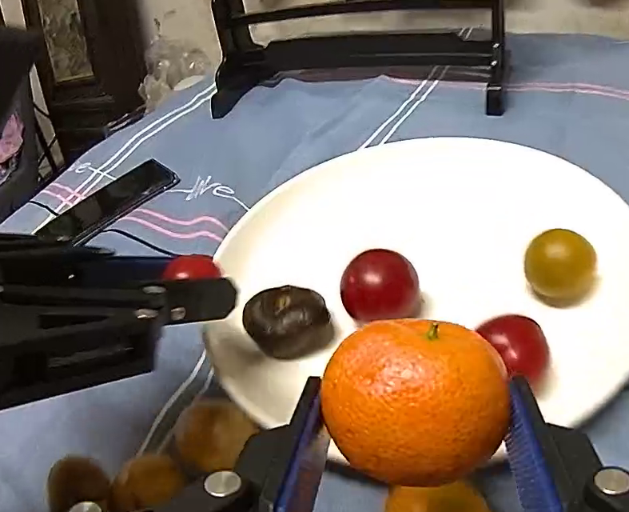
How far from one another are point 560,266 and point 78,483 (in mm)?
260

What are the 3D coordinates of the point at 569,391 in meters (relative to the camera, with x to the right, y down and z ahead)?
(0.111, 0.061, 0.191)

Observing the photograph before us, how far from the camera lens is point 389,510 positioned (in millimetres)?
167

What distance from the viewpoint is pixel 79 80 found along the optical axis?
5.305ft

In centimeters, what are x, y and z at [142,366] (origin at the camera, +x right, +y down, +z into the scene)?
(-5.3, 3.2, 14.0)

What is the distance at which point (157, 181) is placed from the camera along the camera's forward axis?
47.4 centimetres

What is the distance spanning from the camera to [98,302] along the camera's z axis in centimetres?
14.4

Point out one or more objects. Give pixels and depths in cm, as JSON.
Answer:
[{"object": "yellow-green tomato", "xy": [560, 265], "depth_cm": 22.8}, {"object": "orange mandarin", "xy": [414, 401], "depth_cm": 9.2}, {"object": "plate", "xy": [427, 191], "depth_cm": 34.5}, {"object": "dark chestnut", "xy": [284, 309], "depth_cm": 25.8}]

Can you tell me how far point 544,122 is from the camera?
16.10 inches

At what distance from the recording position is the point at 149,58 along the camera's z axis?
1.596 metres

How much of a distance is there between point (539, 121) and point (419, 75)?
0.638 ft

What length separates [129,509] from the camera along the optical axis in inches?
7.53

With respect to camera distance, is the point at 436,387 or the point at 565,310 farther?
the point at 565,310

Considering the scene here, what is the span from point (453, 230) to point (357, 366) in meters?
0.231

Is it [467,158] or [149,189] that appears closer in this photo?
[467,158]

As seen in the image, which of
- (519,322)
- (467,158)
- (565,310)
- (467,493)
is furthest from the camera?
(467,158)

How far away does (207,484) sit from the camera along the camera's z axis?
7.6 cm
